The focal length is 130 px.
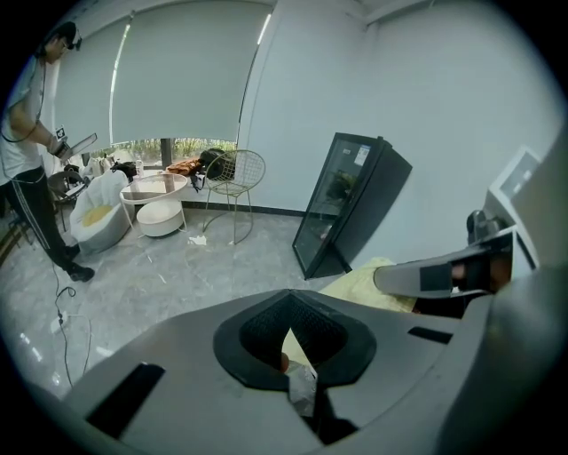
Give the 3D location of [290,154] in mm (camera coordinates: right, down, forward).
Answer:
(48, -749, 1279)

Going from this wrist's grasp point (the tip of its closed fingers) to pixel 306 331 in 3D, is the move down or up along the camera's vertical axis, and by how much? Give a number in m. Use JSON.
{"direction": "down", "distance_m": 0.023}

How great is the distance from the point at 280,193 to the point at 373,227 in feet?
3.427

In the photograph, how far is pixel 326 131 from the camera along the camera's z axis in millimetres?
1165

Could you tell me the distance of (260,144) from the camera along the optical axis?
1186mm

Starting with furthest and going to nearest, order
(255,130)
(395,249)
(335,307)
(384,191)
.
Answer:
1. (255,130)
2. (395,249)
3. (384,191)
4. (335,307)

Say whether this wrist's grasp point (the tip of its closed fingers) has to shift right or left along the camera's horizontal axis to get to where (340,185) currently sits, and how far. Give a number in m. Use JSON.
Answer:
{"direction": "right", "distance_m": 0.304}

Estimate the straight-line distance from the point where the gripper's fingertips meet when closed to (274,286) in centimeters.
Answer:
89.6

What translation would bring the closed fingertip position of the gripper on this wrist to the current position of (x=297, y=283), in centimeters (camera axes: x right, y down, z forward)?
(8.3, 38.3, 87.4)

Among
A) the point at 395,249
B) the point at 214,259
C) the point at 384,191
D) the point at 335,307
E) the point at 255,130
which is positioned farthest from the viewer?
the point at 255,130

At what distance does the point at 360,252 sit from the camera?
103.6 cm

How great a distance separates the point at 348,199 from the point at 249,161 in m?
1.062

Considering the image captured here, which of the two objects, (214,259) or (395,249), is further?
(214,259)

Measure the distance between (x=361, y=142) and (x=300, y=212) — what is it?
1.211 meters

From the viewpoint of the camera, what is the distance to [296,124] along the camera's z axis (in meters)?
1.111

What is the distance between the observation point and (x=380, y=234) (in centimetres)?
87.5

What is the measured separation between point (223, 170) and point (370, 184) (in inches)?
49.42

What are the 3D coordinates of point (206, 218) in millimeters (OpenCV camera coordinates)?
(-853, -91, 1307)

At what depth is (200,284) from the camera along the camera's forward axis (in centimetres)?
76.6

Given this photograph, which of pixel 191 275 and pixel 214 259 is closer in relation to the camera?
pixel 191 275

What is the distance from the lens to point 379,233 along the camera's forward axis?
0.882m

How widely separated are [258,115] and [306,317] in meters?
1.473

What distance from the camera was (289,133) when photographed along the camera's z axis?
3.796 ft

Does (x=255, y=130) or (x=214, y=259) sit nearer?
(x=214, y=259)

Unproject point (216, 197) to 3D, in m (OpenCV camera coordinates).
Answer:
(-0.789, -0.327, 1.391)

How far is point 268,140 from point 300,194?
694 mm

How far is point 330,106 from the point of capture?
1013 mm
